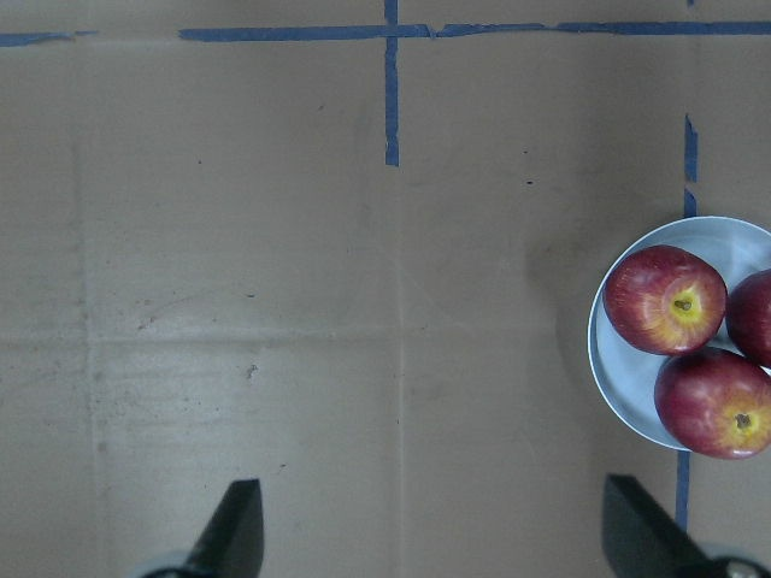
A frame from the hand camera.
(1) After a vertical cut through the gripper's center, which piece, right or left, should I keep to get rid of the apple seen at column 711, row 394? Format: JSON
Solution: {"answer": "left"}
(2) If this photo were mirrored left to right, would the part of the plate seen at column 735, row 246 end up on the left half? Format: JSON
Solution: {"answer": "yes"}
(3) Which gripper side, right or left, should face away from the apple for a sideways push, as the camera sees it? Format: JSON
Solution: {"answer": "left"}
